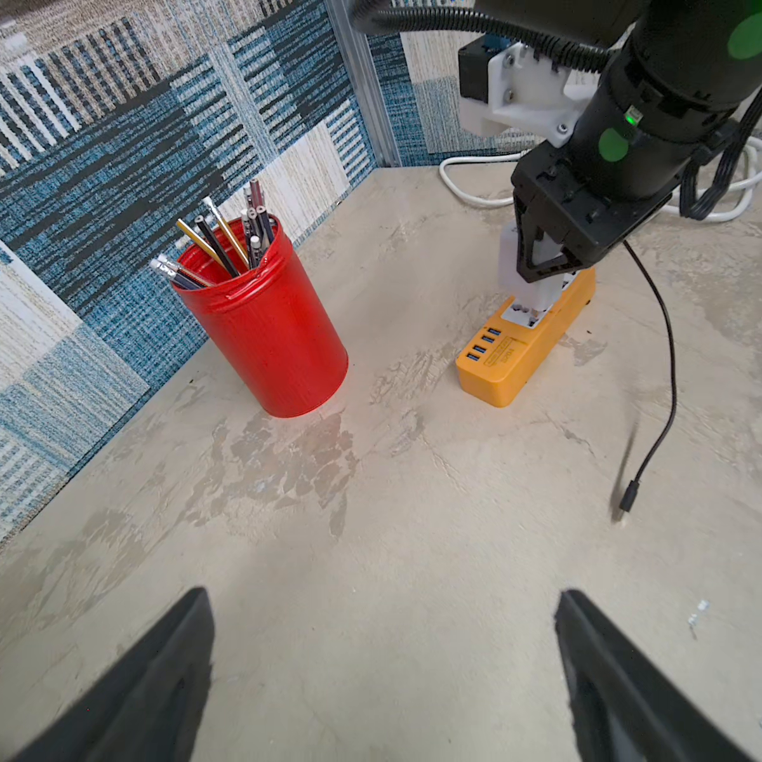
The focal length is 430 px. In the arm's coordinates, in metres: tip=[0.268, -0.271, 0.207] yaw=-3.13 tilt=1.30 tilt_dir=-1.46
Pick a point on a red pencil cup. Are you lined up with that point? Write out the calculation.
Red pencil cup: pixel (259, 313)
Going straight down, the gripper lands at: (513, 744)
Error right in the image ~ -0.135 m
Error up in the image ~ 0.250 m
Image right, in the arm's axes = (cos(yaw), sin(yaw)) = (cos(-3.13), sin(-3.13)) = (-1.000, -0.012)
Image up, in the arm's axes = (-sin(yaw), cos(yaw)) = (0.012, -1.000)
Move = error right * image right + error up * image up = -0.135 * (-1.000, -0.012) + 0.250 * (0.012, -1.000) = (0.138, -0.248) m
New position = tip + move = (0.268, -0.271) + (0.138, -0.248) = (0.406, -0.519) m
Length of the move = sqrt(0.138**2 + (-0.248)**2) = 0.284 m
Lined up (within 0.02 m)? 0.284 >= 0.02, so no
